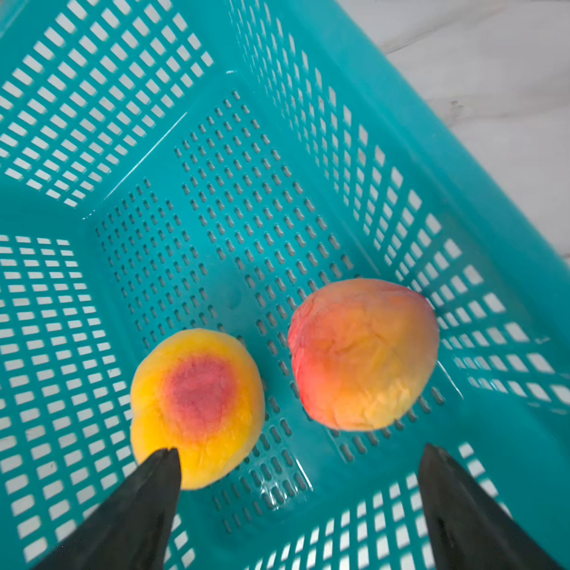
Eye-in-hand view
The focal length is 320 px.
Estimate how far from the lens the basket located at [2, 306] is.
21.1 centimeters
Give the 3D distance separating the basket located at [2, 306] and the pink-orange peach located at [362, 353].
23.7 centimeters
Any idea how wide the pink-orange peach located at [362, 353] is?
6.8 centimeters
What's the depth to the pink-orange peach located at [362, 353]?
12.9 centimeters
